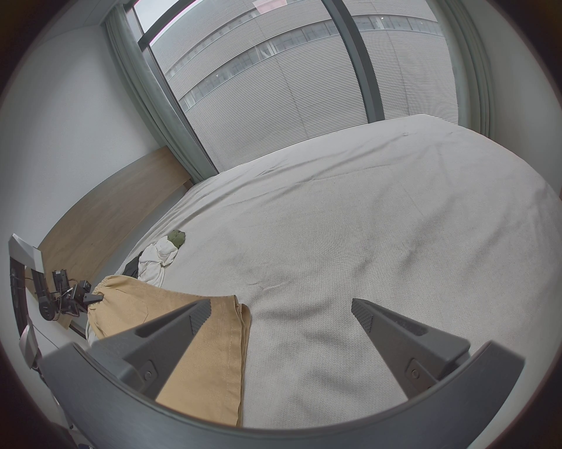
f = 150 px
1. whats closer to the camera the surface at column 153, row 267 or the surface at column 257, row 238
The surface at column 257, row 238 is nearer.
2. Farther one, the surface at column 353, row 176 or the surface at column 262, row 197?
The surface at column 262, row 197 is the more distant one.
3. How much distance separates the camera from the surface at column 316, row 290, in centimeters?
About 18.6cm from the camera.
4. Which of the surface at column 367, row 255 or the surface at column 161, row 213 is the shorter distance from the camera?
The surface at column 367, row 255 sits closer.
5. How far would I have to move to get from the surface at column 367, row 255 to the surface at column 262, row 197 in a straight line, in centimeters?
approx 35.0cm
